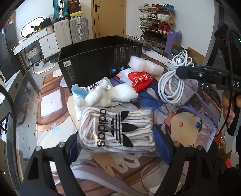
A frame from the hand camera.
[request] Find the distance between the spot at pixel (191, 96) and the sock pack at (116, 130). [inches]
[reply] About 7.8in.
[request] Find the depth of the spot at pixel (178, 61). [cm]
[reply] Approximately 14.0cm.
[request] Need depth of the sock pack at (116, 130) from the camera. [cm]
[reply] I'd estimate 9.3cm.
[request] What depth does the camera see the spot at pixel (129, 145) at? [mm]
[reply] Estimated at 85mm.
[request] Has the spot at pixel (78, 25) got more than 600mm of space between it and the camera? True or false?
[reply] true
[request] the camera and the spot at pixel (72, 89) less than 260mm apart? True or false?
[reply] true
